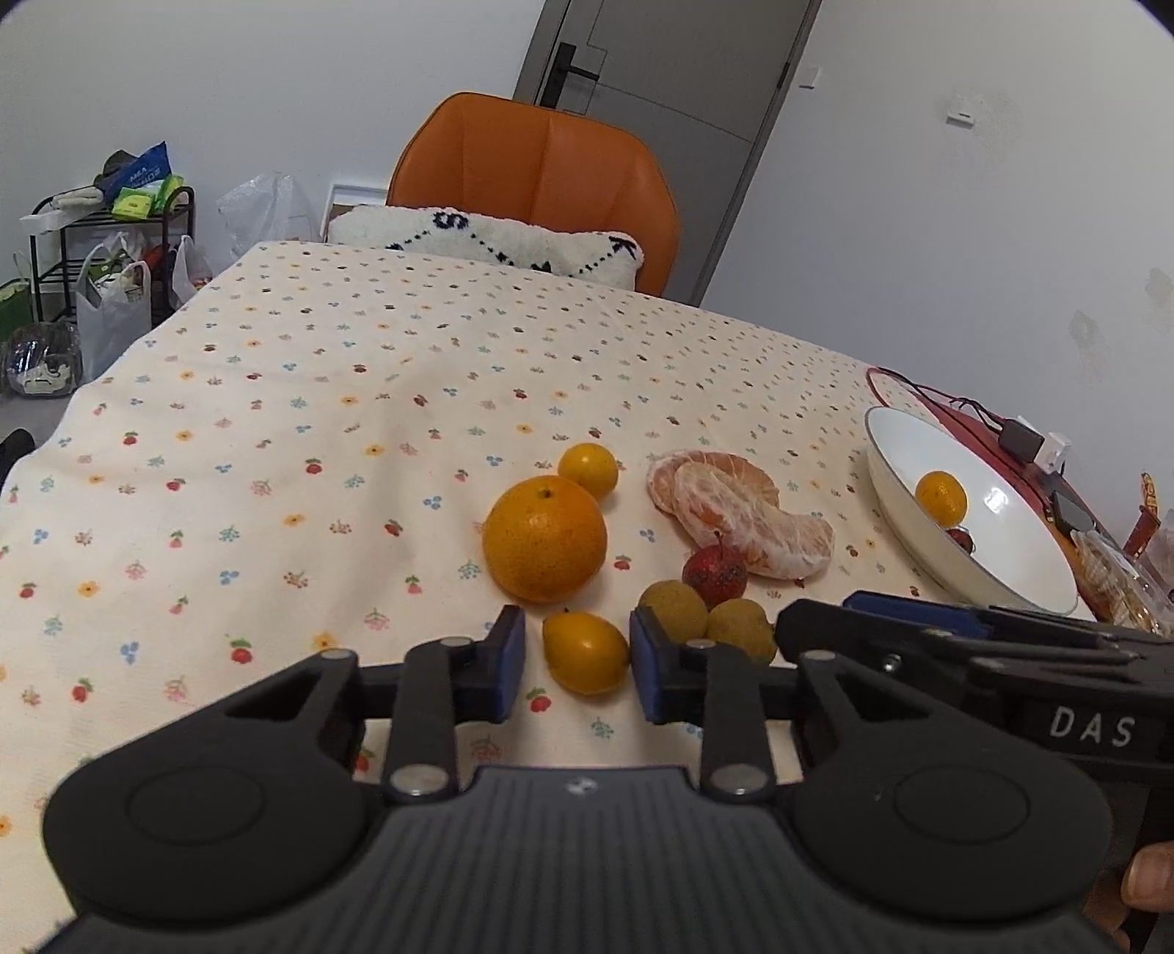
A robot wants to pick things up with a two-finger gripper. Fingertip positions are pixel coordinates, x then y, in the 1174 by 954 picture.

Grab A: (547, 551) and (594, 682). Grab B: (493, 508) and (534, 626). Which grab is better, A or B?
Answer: B

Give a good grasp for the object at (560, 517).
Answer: [[429, 517], [648, 611]]

